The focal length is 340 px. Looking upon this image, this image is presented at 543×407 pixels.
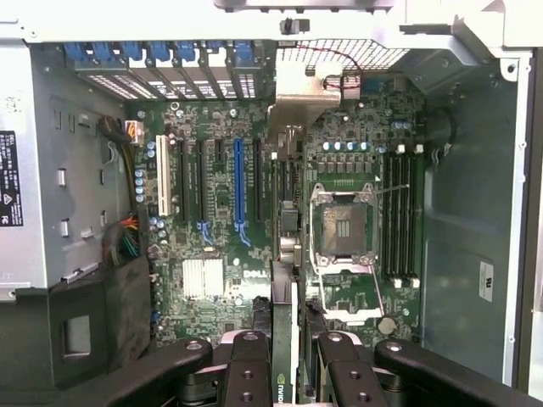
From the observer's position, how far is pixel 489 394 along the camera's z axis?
7.6 centimetres

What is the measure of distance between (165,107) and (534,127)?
0.329 metres

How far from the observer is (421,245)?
379 millimetres

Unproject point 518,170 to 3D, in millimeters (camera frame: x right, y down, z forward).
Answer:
(169, -26, 225)

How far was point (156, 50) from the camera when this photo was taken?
0.239m

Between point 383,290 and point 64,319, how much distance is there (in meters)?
0.313

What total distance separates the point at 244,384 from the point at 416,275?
0.340m

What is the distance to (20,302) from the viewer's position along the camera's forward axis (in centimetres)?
22.9

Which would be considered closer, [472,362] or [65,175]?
[65,175]

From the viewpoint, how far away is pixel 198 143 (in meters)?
0.357

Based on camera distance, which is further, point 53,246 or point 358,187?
point 358,187

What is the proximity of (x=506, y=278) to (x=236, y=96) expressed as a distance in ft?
0.934

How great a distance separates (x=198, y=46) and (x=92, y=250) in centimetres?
19.3

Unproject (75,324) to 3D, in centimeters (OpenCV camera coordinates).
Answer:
(-14.5, 8.7, 24.6)

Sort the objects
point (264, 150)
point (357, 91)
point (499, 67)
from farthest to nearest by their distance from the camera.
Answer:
1. point (264, 150)
2. point (357, 91)
3. point (499, 67)

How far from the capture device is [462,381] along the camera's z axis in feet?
0.267

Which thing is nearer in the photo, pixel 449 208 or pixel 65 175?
pixel 65 175

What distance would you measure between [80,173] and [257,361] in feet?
0.820

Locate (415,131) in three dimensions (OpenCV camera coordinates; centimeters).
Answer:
(16.0, -8.5, 36.7)

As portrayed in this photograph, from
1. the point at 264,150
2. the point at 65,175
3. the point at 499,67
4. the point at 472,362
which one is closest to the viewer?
the point at 499,67

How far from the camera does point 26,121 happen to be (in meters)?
0.220

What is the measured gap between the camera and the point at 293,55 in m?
0.282

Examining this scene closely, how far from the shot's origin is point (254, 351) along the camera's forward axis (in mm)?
97
